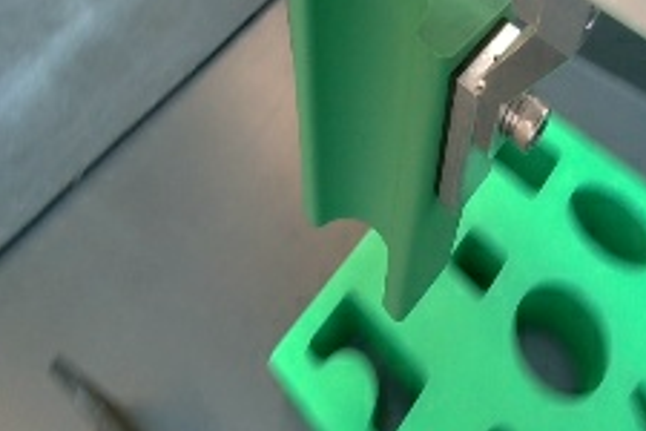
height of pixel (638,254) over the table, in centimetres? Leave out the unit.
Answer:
3.4
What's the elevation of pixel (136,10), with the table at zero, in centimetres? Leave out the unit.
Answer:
4.6
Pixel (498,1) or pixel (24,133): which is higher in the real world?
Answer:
pixel (498,1)
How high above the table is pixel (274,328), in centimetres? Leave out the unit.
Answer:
0.0
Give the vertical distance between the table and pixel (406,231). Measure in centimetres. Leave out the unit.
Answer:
16.9
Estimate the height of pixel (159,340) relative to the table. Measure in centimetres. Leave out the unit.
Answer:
0.0
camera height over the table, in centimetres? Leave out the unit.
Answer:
29.3
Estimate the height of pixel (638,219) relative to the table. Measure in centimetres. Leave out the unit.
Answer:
4.9
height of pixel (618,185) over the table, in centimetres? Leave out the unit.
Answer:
5.2
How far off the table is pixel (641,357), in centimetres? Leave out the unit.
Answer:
5.1
